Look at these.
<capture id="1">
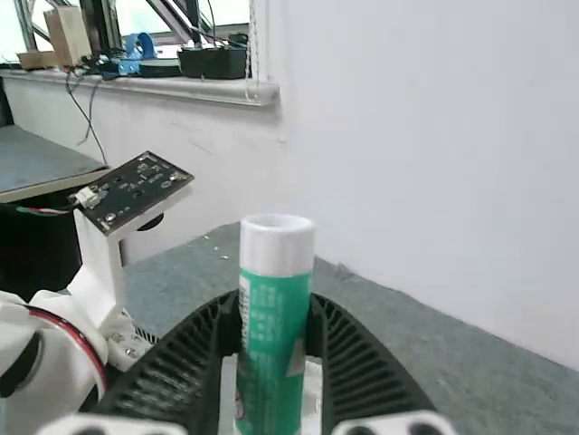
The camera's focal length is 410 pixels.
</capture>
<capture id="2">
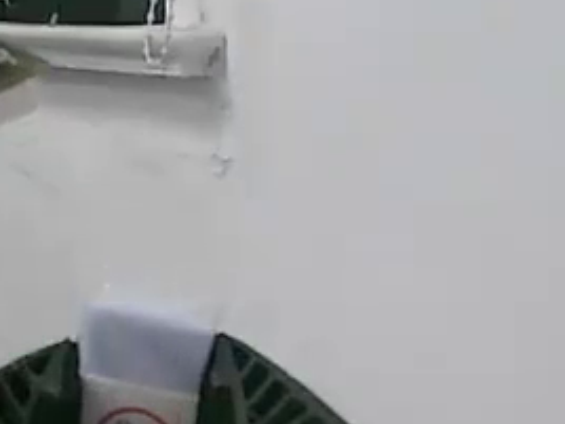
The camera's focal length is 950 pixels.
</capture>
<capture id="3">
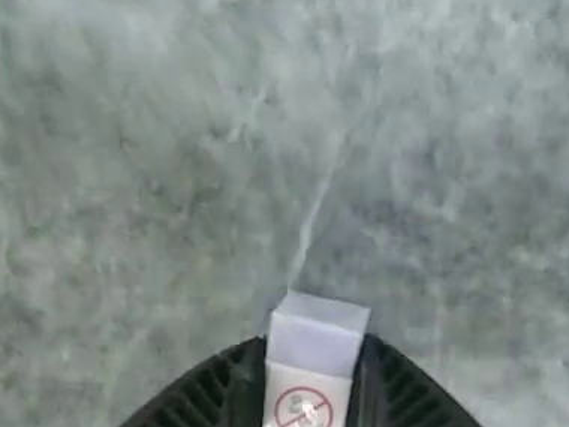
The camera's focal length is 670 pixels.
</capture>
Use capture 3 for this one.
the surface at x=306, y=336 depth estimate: 11.9 cm
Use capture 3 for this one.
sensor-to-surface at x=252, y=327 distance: 12.9 cm
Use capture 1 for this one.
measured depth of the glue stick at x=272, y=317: 11.5 cm
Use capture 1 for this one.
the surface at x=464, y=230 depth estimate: 49.8 cm
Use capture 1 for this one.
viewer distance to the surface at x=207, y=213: 96.5 cm
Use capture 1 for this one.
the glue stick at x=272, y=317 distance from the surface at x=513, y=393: 37.4 cm
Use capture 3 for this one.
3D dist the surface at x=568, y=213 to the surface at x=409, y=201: 2.8 cm
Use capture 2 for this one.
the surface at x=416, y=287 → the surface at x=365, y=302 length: 4.1 cm
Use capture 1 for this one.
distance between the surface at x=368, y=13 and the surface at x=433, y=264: 33.2 cm
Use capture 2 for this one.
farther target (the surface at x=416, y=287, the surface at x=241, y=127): the surface at x=241, y=127
